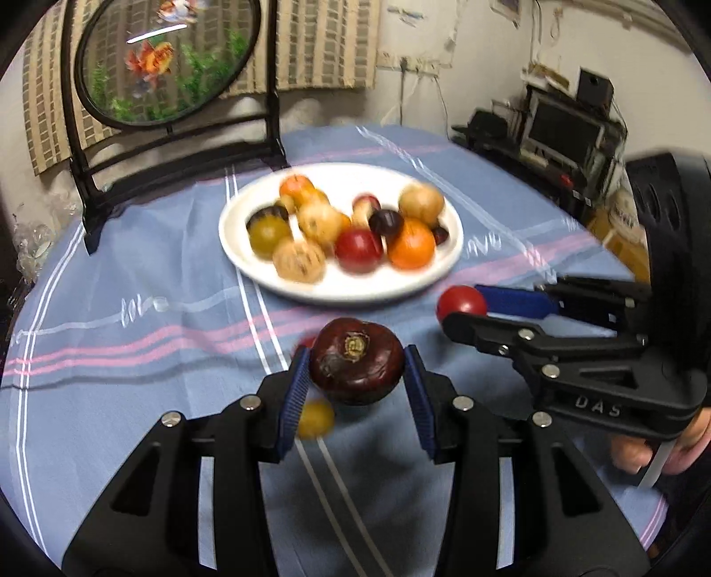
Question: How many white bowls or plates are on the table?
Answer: There is one white dish on the table.

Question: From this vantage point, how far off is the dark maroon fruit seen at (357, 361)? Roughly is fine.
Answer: About 11cm.

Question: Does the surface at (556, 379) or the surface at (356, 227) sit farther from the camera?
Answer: The surface at (356, 227).

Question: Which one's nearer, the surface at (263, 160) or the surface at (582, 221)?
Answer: The surface at (263, 160) is closer to the camera.

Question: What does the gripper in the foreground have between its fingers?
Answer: It has a dark maroon, round fruit between its two blue-lined fingers.

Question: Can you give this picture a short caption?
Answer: Robot grippers sorting fruit on a blue tablecloth

